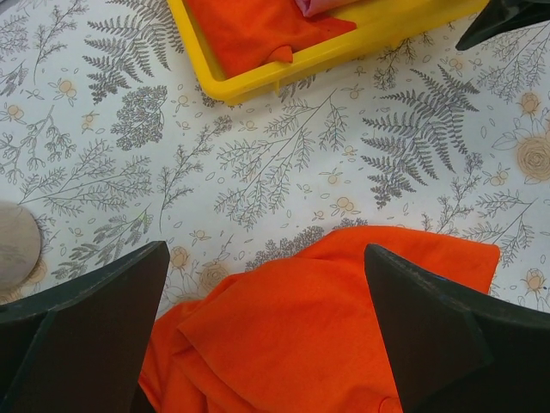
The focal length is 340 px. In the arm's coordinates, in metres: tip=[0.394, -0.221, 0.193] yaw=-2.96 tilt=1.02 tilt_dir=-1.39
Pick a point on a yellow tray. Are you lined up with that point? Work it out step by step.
Yellow tray: at (387, 21)
Spot straight below the gripper: (266, 254)
Gap right in the image ≈ 0.098 m
Gap up in the image ≈ 0.190 m
Image right, in the arm's axes = (cos(yaw), sin(yaw)) = (cos(-2.96), sin(-2.96)) = (-0.984, -0.181)
Image up, in the arm's axes = (-sin(yaw), cos(yaw)) = (0.181, -0.984)
Move = gap right × image right + gap up × image up = 0.098 × (-0.984, -0.181) + 0.190 × (0.181, -0.984) = (-0.062, -0.205) m
Target = tip + move = (0.394, -0.221) + (-0.062, -0.205) = (0.332, -0.426) m
Distance to move = √((-0.062)² + (-0.205)²) = 0.214 m
Lined up (within 0.02 m)? 0.214 ≥ 0.02, so no
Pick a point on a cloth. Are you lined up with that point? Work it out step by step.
Cloth: at (284, 337)
Spot straight below the gripper: (266, 254)
Gap right in the image ≈ 0.014 m
Gap up in the image ≈ -0.065 m
Image right, in the arm's axes = (cos(yaw), sin(yaw)) = (cos(-2.96), sin(-2.96)) = (-0.984, -0.181)
Image up, in the arm's axes = (-sin(yaw), cos(yaw)) = (0.181, -0.984)
Move = gap right × image right + gap up × image up = 0.014 × (-0.984, -0.181) + (-0.065) × (0.181, -0.984) = (-0.026, 0.061) m
Target = tip + move = (0.394, -0.221) + (-0.026, 0.061) = (0.368, -0.160) m
Distance to move = √((-0.026)² + 0.061²) = 0.066 m
Lined up (within 0.02 m)? 0.066 ≥ 0.02, so no
